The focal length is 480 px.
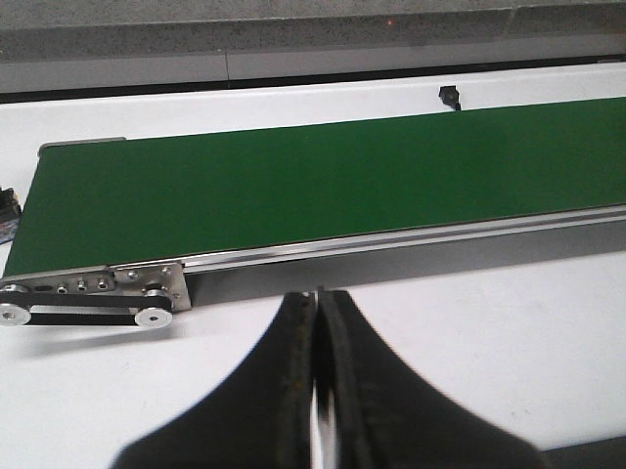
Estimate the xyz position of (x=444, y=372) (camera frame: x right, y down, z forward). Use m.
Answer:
(0.103, 0.126, 0.379)

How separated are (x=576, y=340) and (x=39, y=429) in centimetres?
41.9

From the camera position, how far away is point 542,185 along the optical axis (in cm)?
42.5

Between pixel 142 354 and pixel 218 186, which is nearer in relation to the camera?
pixel 142 354

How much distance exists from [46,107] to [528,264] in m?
0.582

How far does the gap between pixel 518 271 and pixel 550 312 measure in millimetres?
46

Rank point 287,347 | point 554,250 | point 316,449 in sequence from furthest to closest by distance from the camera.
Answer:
point 554,250, point 316,449, point 287,347

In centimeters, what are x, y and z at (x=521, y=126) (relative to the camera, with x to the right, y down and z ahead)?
(20.8, -8.6, 48.2)

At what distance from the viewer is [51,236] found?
1.242ft

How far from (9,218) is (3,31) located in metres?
0.238

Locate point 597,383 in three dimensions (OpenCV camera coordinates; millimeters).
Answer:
(220, 133, 375)

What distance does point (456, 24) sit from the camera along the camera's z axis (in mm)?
616

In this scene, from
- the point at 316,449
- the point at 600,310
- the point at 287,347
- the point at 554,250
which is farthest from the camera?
the point at 554,250

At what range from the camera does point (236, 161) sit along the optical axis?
443 mm

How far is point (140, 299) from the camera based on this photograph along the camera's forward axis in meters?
0.363

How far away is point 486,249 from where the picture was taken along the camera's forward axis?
464 millimetres

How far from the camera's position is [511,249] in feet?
1.525

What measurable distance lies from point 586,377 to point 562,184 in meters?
0.162

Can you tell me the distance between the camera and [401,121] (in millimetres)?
486

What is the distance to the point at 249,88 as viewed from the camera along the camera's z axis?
2.121 feet

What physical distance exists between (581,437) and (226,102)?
51.1 cm

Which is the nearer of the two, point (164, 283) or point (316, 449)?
point (316, 449)

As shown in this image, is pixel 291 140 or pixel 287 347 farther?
pixel 291 140
